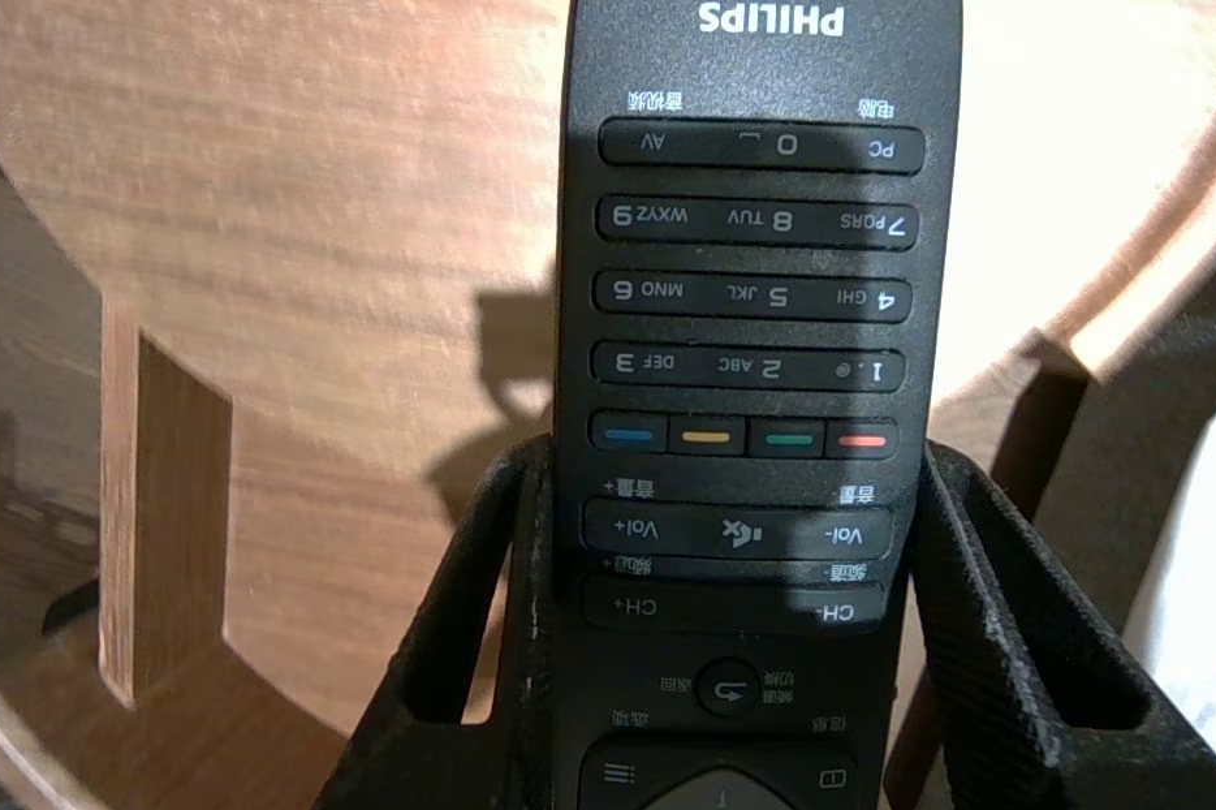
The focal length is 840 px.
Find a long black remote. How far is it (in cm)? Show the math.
Pixel: (759, 112)
Edges: (556, 453), (918, 473)
Size in the image = √((918 − 556)² + (473 − 453)²) = 363 px
Physical size ≈ 3.9 cm
Distance = focal length × physical size / size in the image = 840 × 3.9 / 363 = 9.0 cm
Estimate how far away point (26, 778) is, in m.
0.274
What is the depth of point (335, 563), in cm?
36.3
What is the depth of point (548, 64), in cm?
21.9
